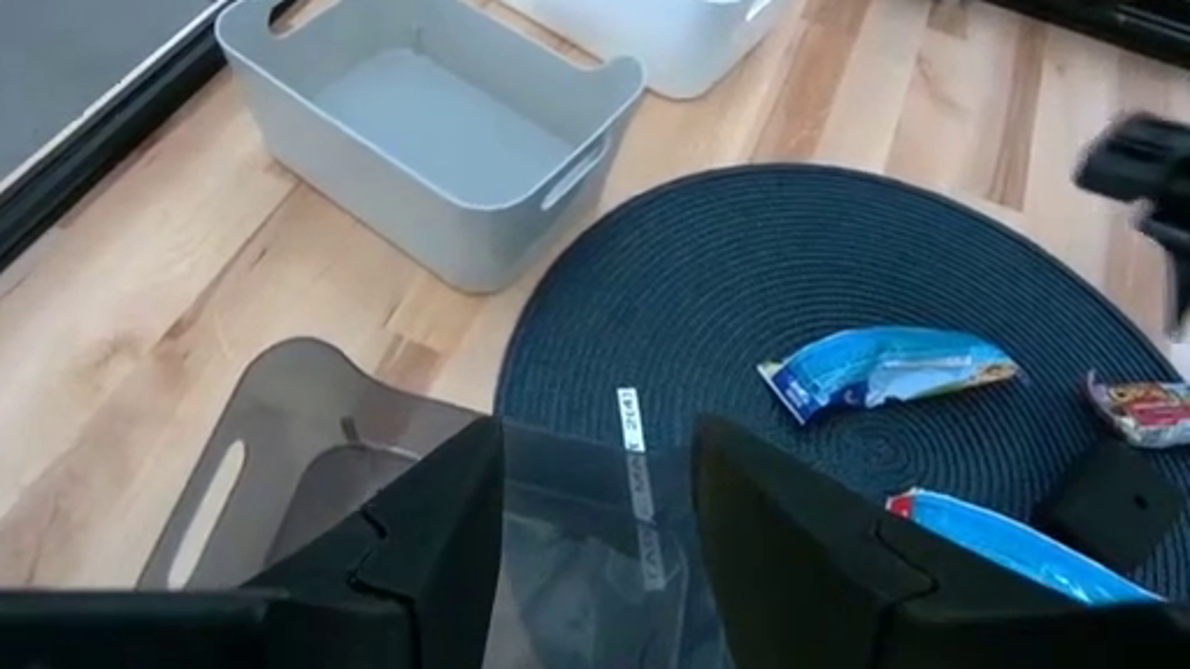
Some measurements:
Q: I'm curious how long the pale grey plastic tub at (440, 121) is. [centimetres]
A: 21.7 cm
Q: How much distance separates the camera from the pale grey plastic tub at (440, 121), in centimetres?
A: 46.1 cm
